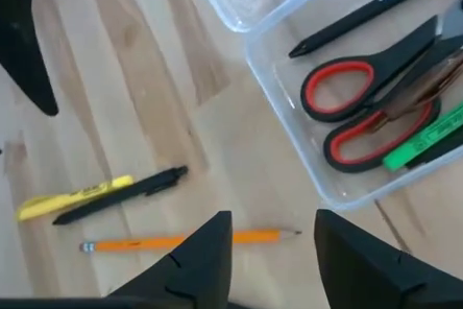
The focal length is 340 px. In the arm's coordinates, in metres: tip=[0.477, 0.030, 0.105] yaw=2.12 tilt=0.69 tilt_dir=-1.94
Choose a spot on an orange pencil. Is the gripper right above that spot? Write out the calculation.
Orange pencil: at (251, 236)
Spot straight below the gripper: (349, 231)
Gap right in the picture ≈ -0.063 m
Gap up in the picture ≈ -0.004 m
Picture right, in the arm's axes = (cos(yaw), sin(yaw)) = (cos(2.12), sin(2.12)) = (-0.522, 0.853)
Picture up, in the arm's axes = (-sin(yaw), cos(yaw)) = (-0.853, -0.522)
Move = gap right * picture right + gap up * picture up = -0.063 * (-0.522, 0.853) + (-0.004) * (-0.853, -0.522) = (0.036, -0.052) m
Target = tip + move = (0.477, 0.030) + (0.036, -0.052) = (0.513, -0.022) m
Distance to move = sqrt(0.036^2 + (-0.052)^2) = 0.063 m
Lined up (within 0.02 m)? 0.063 >= 0.02, so no
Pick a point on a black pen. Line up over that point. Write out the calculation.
Black pen: at (163, 181)
Spot straight below the gripper: (349, 231)
Gap right in the picture ≈ -0.136 m
Gap up in the picture ≈ 0.039 m
Picture right, in the arm's axes = (cos(yaw), sin(yaw)) = (cos(2.12), sin(2.12)) = (-0.522, 0.853)
Picture up, in the arm's axes = (-sin(yaw), cos(yaw)) = (-0.853, -0.522)
Move = gap right * picture right + gap up * picture up = -0.136 * (-0.522, 0.853) + 0.039 * (-0.853, -0.522) = (0.038, -0.136) m
Target = tip + move = (0.477, 0.030) + (0.038, -0.136) = (0.515, -0.106) m
Distance to move = sqrt(0.038^2 + (-0.136)^2) = 0.141 m
Lined up already (within 0.02 m)? 0.141 >= 0.02, so no
